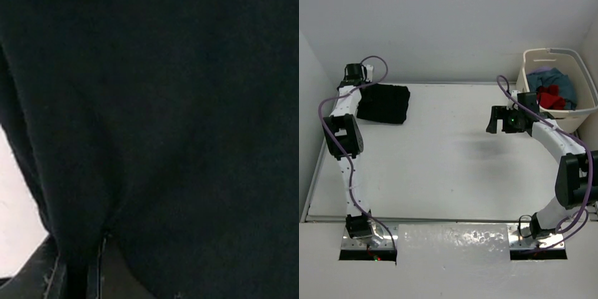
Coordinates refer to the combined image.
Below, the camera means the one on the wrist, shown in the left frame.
i need the depth for the black cloth @ <244, 90>
0.166m.
How far off is point <17, 42> from whoever took this picture?
0.146m.
Give me the depth of point <281, 264>.
0.165m.
How far does the camera sit from point <6, 109>?
0.142m.
What's the depth to point <231, 170>?
0.163m.
Quick one: depth of point <225, 249>?
0.160m.
